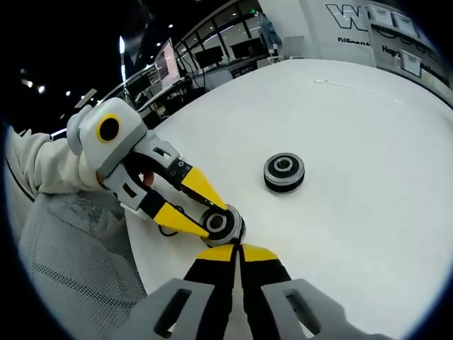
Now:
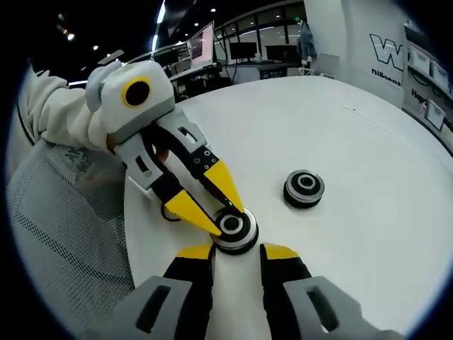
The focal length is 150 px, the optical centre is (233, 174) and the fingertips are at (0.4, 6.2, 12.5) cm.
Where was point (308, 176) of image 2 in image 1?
[285, 158]
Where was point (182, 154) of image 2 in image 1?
[161, 171]
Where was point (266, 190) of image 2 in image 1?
[248, 181]
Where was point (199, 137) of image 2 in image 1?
[172, 152]
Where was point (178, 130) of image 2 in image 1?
[153, 151]
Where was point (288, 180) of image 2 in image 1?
[265, 168]
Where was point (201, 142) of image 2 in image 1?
[174, 156]
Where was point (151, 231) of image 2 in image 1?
[155, 250]
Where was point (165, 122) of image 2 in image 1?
[141, 147]
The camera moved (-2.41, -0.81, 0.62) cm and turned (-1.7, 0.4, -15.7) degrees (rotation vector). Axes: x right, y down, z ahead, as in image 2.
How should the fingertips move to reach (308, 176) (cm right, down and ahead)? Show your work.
Match in image 1: (285, 158)
Lens distortion: too large to triangulate
Estimated depth ≈ 14.1 cm
Right of the camera ≈ 7.8 cm
Down from the camera ≈ 0.2 cm
From the fingertips = (right, down, depth) − fingertips = (7.8, 0.2, 14.1) − (0.4, 6.2, 12.5) = (7.4, -6.0, 1.6) cm
Between the fingers? no
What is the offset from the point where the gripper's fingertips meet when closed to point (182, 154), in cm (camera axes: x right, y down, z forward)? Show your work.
Match in image 1: (161, 171)
Lens distortion: too large to triangulate
Estimated depth ≈ 13.7 cm
Right of the camera ≈ -4.9 cm
Down from the camera ≈ -2.0 cm
From the fingertips = (right, down, depth) − fingertips = (-4.9, -2.0, 13.7) − (0.4, 6.2, 12.5) = (-5.3, -8.2, 1.2) cm
Between the fingers? no
